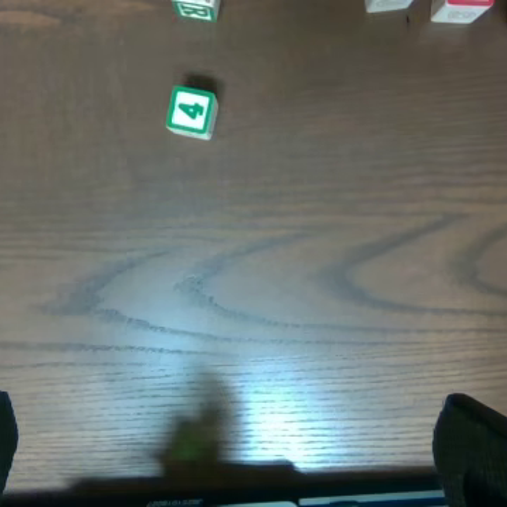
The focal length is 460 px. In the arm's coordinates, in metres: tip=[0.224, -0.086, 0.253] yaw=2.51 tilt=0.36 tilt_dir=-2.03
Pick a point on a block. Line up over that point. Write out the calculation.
Block: pixel (193, 103)
Spot straight below the gripper: (239, 262)
Error right in the image ≈ -0.033 m
Error up in the image ≈ 0.115 m
Image right, in the arm's axes = (cos(yaw), sin(yaw)) = (cos(2.51), sin(2.51)) = (-0.807, 0.590)
Image up, in the arm's axes = (-sin(yaw), cos(yaw)) = (-0.590, -0.807)
Move = error right × image right + error up × image up = -0.033 × (-0.807, 0.590) + 0.115 × (-0.590, -0.807) = (-0.041, -0.112) m
New position = tip + move = (0.224, -0.086) + (-0.041, -0.112) = (0.183, -0.198) m
Length of the move = √((-0.041)² + (-0.112)²) = 0.119 m
Already lined up (within 0.02 m)? 0.119 ≥ 0.02, so no
